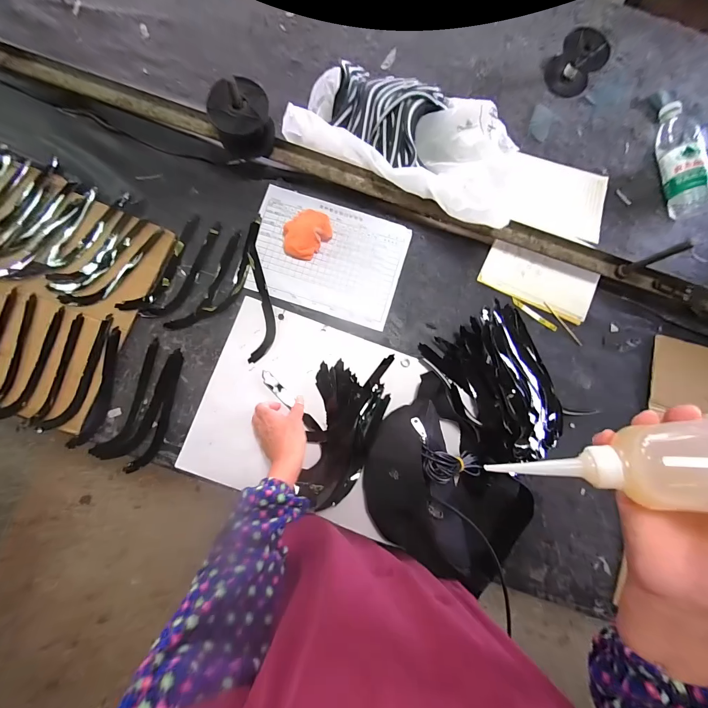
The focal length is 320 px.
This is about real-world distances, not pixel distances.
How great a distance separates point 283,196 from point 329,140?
0.137 meters

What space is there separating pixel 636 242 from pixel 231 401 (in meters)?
0.868

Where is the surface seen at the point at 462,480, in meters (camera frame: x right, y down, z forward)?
(0.187, 0.218, 0.559)

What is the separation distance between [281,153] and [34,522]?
5.730 ft

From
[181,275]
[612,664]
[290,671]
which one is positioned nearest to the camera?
[290,671]

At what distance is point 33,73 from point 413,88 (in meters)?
0.711

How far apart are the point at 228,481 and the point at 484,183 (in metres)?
0.668

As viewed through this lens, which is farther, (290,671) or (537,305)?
(537,305)

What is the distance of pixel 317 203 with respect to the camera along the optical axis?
0.628m

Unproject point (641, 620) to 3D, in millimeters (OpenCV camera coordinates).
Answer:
(208, 193, 234)

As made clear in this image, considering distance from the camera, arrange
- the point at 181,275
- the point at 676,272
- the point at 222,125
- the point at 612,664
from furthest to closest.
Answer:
the point at 676,272
the point at 181,275
the point at 222,125
the point at 612,664

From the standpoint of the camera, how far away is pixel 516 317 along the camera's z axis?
23.14 inches

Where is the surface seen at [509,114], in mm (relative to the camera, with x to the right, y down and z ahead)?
(326, -504, 678)

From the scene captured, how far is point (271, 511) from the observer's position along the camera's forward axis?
15.01 inches

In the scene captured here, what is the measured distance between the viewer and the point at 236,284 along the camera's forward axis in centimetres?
59.5

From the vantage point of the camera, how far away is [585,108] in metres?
0.704

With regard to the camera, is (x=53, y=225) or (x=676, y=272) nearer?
(x=53, y=225)

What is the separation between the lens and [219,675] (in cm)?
24.5

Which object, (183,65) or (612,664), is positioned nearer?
(612,664)

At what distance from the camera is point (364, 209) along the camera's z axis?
64.4 cm

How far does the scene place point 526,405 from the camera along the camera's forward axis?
1.777 ft

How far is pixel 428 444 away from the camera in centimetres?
47.9

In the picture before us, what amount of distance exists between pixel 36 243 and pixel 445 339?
0.771 metres
